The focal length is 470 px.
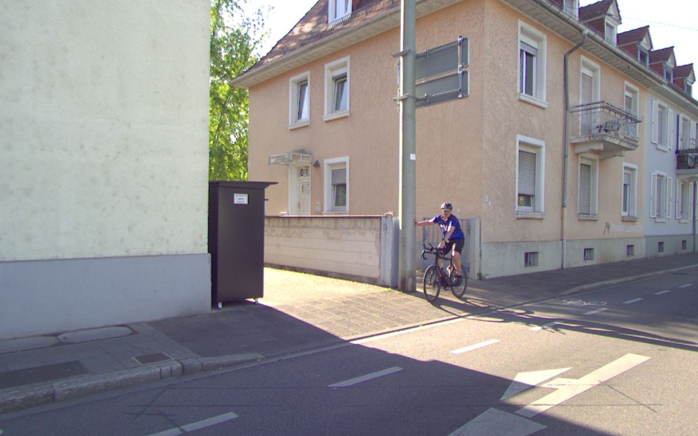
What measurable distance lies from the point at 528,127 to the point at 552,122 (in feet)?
5.05

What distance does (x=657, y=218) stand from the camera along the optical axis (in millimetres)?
21931

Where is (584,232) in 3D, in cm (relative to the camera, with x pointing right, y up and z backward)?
(802, -49, -1653)

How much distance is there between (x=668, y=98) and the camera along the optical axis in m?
22.8

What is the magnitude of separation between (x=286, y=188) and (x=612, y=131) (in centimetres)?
1140

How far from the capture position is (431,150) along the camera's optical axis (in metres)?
13.5

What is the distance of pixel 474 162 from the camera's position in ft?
41.1

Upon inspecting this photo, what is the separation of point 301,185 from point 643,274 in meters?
11.7

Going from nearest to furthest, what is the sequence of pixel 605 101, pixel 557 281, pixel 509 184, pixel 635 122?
pixel 557 281, pixel 509 184, pixel 605 101, pixel 635 122

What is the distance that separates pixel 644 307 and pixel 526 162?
6.02 m

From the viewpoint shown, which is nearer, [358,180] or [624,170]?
[358,180]

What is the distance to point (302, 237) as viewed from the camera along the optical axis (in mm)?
12278

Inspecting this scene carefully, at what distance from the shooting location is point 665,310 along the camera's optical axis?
864 cm

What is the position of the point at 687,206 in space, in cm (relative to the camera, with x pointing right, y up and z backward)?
(1781, 61, -2583)

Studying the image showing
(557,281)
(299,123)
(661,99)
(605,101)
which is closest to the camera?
(557,281)

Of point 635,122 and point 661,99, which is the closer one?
point 635,122

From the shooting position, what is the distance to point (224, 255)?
7.34 metres

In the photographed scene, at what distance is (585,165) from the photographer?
17.0m

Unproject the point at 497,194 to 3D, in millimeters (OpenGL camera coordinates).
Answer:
(3938, 594, -12763)

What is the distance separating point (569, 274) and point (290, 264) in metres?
7.60

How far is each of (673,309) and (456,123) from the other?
21.3 feet

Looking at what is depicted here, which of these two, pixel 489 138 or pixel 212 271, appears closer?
pixel 212 271

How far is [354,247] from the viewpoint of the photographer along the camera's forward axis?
1082 cm
